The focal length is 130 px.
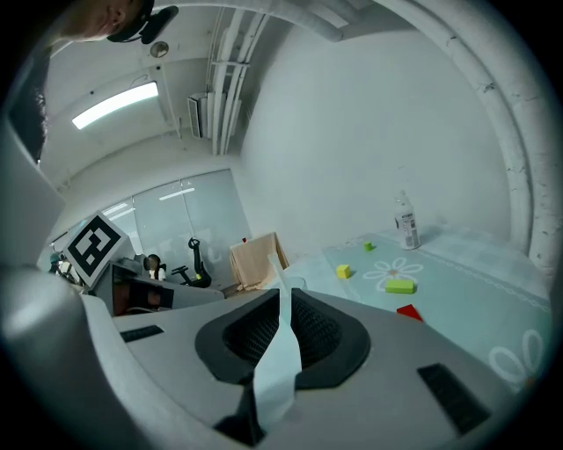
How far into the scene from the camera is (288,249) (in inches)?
78.94

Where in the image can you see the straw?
(274, 266)

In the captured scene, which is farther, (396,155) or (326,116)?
(326,116)

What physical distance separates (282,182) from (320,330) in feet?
5.270

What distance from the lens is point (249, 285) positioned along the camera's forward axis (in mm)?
2006

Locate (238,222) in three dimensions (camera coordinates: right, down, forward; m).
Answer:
(-0.873, -0.038, 2.599)

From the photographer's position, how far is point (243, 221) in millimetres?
2638

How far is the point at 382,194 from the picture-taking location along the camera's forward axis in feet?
2.190

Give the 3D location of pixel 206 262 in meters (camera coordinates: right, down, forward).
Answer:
(-1.420, 0.706, 2.244)

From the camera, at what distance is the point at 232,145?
8.666 ft

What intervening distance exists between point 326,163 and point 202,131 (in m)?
2.321

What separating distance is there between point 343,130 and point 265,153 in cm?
122.3

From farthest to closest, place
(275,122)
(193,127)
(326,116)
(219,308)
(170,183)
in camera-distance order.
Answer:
(170,183), (193,127), (275,122), (326,116), (219,308)

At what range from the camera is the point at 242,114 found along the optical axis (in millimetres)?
1965

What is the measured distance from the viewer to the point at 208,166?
241.4cm

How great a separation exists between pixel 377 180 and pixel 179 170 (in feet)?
10.201

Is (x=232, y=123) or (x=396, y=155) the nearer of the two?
(x=396, y=155)

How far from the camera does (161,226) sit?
1.942 m
